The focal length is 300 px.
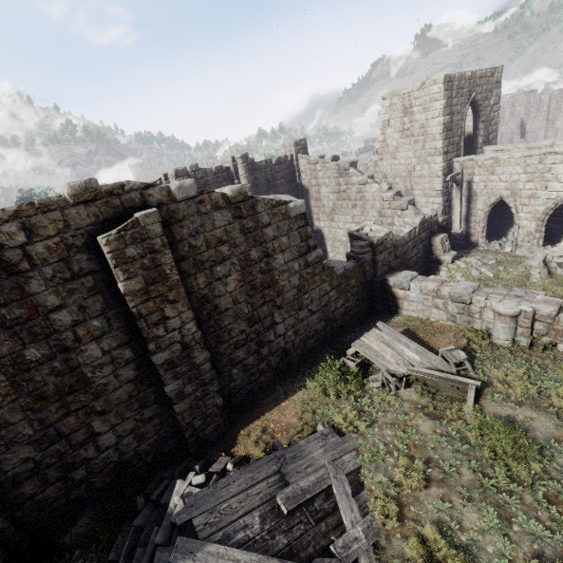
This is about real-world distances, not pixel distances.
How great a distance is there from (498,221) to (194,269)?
21.8 meters

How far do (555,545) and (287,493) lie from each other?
464 centimetres

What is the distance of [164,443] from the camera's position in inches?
337

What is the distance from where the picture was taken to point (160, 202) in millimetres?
7185

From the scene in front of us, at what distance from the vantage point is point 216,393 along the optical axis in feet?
29.2

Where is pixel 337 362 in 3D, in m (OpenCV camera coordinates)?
(1.95, 2.81, 10.64)

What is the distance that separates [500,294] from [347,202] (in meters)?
10.9

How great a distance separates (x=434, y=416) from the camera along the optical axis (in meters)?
8.14

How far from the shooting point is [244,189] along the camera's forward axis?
8.49 metres

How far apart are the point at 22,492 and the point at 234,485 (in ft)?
15.7

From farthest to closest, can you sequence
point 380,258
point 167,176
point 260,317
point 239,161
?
1. point 239,161
2. point 167,176
3. point 380,258
4. point 260,317

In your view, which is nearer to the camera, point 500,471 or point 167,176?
point 500,471

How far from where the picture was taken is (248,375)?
394 inches

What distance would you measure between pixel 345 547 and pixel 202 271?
6.64m

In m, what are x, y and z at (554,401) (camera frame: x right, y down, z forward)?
(6.70, 2.93, 7.57)

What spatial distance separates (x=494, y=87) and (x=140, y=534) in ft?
88.7

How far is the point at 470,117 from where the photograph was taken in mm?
21162

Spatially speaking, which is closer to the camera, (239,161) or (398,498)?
(398,498)

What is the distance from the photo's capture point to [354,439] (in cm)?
801

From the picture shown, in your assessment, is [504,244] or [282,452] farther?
[504,244]

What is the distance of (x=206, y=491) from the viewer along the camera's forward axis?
5.89 meters

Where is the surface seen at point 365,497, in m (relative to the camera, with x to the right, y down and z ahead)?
(1.80, 4.67, 6.62)

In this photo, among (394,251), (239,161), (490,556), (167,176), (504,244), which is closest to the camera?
(490,556)
